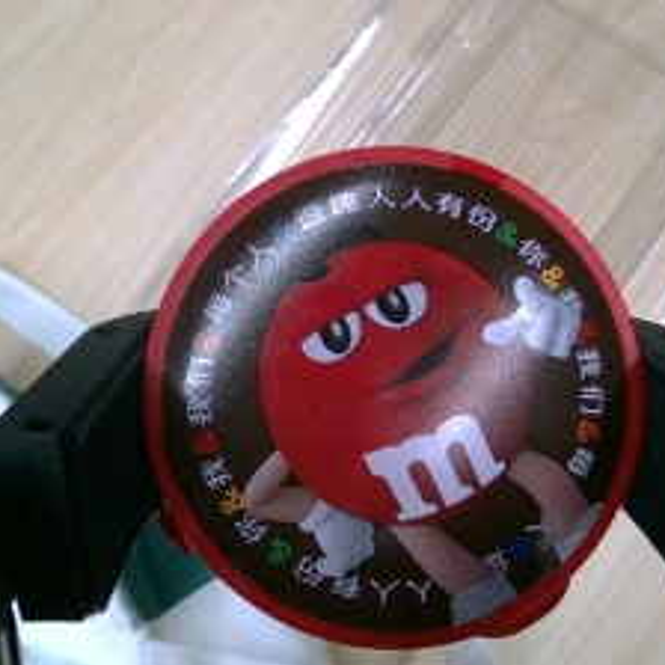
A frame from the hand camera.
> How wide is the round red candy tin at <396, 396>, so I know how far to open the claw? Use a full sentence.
The estimated width of the round red candy tin at <396, 396> is 0.067 meters.
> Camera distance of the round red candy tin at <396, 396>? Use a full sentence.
The estimated depth of the round red candy tin at <396, 396> from the camera is 0.086 meters.
